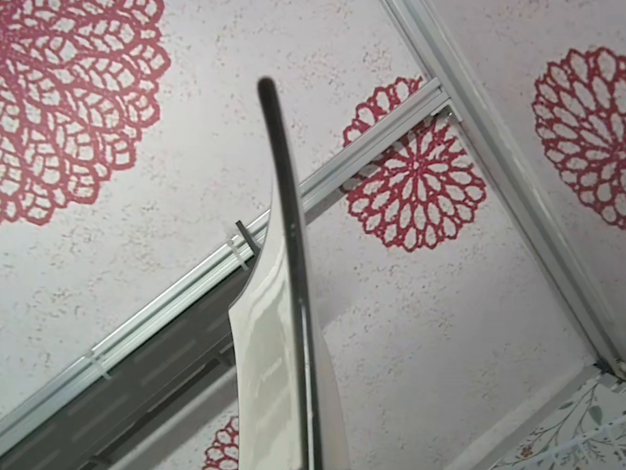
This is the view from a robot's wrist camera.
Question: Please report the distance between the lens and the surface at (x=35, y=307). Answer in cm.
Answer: 54.2

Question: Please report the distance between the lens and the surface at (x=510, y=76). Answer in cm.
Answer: 49.1

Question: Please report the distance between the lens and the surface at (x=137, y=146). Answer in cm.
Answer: 54.1

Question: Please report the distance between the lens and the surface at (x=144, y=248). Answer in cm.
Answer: 55.3

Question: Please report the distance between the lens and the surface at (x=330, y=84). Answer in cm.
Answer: 56.6

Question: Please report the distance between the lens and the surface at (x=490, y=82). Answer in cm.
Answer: 52.6

